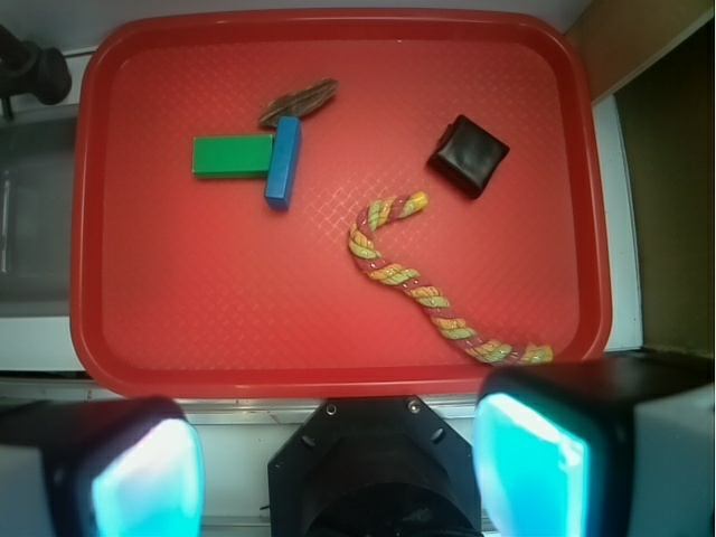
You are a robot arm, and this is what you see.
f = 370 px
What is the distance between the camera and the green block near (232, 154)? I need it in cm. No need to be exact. 27 cm.
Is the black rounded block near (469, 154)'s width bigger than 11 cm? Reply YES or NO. NO
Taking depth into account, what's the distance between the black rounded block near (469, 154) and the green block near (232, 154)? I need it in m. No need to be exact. My estimate is 0.17 m.
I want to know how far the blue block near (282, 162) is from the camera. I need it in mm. About 257 mm from the camera.
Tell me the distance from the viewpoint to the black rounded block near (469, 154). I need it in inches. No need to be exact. Estimated at 10 in.
